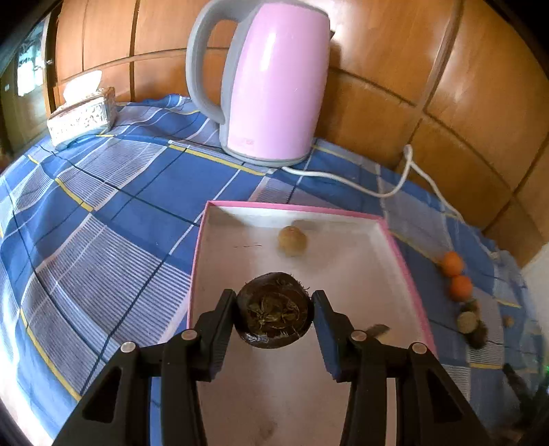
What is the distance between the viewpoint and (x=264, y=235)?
204mm

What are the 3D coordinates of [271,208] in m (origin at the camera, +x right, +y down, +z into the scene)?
(-0.001, -0.028, 0.197)

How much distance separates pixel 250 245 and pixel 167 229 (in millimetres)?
87

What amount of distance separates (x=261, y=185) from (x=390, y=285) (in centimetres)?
18.9

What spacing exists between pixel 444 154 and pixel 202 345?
0.535m

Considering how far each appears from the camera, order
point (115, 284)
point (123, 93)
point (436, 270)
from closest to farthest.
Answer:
point (115, 284)
point (436, 270)
point (123, 93)

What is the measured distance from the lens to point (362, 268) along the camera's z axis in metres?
0.202

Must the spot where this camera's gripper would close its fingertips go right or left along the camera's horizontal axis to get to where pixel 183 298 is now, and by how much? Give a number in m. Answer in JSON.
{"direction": "left", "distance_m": 0.071}

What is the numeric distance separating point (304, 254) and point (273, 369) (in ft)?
0.358

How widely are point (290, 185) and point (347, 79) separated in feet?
0.916

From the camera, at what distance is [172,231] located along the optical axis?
0.635 feet

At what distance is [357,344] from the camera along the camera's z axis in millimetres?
68

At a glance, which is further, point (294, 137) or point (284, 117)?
point (294, 137)

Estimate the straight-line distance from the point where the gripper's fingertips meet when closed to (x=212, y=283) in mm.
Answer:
57

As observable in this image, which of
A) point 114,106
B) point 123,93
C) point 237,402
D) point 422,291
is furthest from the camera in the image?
point 123,93

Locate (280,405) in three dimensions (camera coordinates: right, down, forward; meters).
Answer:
(0.006, 0.115, 0.112)

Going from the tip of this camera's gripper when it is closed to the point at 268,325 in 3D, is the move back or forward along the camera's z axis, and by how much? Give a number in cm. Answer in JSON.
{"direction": "back", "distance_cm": 3.6}

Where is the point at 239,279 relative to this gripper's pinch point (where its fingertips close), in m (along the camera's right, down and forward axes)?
(-0.027, -0.001, 0.039)

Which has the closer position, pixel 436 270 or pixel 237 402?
pixel 237 402

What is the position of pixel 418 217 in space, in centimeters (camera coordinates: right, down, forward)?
(25.8, -3.7, 30.6)

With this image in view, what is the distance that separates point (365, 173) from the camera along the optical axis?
1.125ft

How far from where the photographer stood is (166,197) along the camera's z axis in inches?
8.67

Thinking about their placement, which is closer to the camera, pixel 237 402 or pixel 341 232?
pixel 237 402

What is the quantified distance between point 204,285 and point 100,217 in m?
0.163

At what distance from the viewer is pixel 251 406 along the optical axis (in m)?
0.109

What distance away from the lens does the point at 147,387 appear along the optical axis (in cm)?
5.5

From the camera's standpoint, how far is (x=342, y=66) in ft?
0.950
